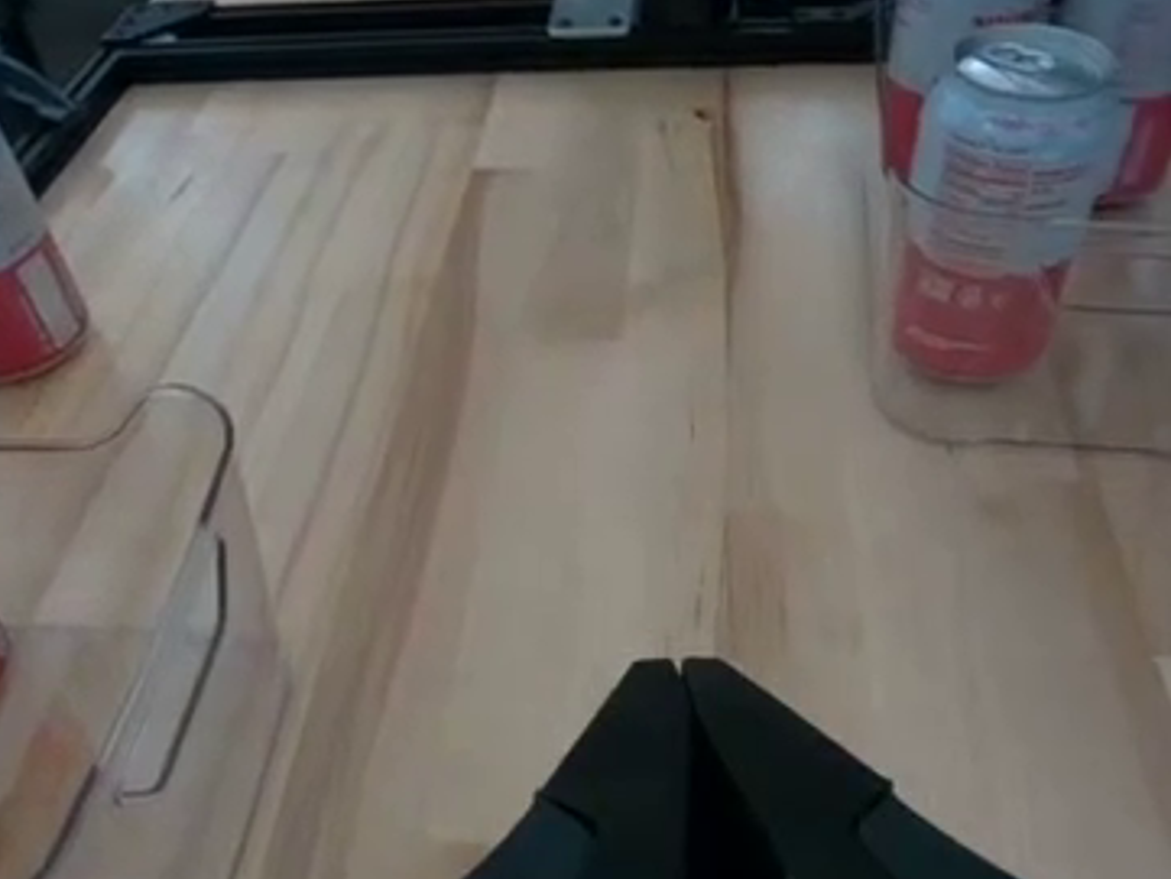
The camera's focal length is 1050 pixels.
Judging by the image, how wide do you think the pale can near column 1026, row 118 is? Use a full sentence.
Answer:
Width-wise, the pale can near column 1026, row 118 comes in at 6.1 centimetres.
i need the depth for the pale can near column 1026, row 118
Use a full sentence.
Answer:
The camera is separated from the pale can near column 1026, row 118 by 34.0 centimetres.
